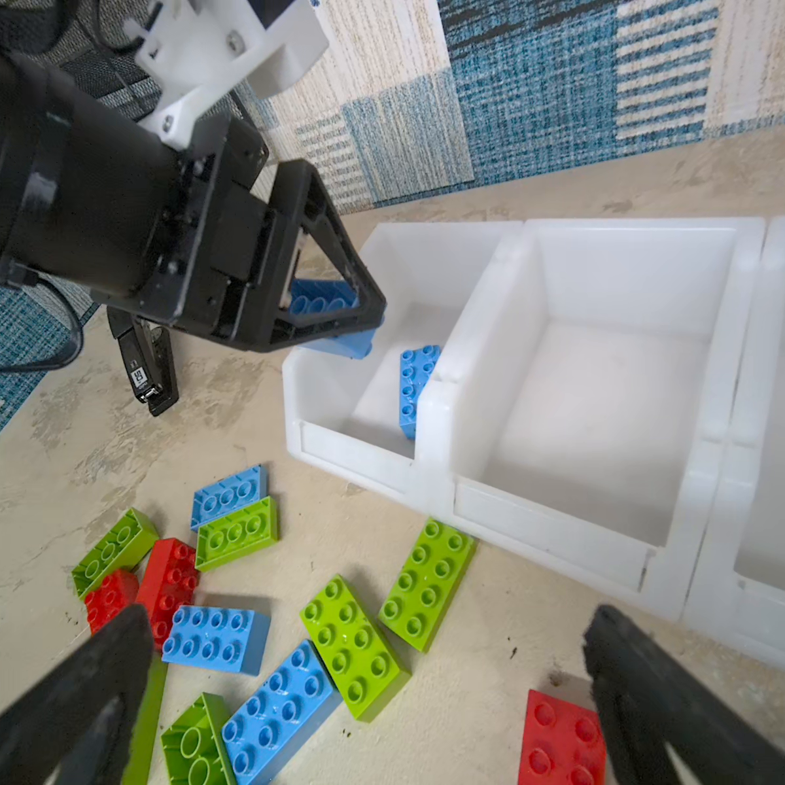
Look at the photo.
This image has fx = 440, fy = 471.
Rotate this picture by 180°. Which side is the red lego at pixel (562,742) on relative to the green lego at pixel (371,674), left or right?
1: right
2: left
Answer: 2: left
If you rotated the image a full 360 degrees, which side of the green lego at pixel (371,674) would the red lego at pixel (562,742) be on, right or left?
1: right
2: left
Answer: 1: right
If the image is split into two equal columns numbered 0 and 1 from the right, which holds the blue studded plastic brick at pixel (266,731), column 1 or column 0?
1: column 0
2: column 1
Answer: 2: column 1
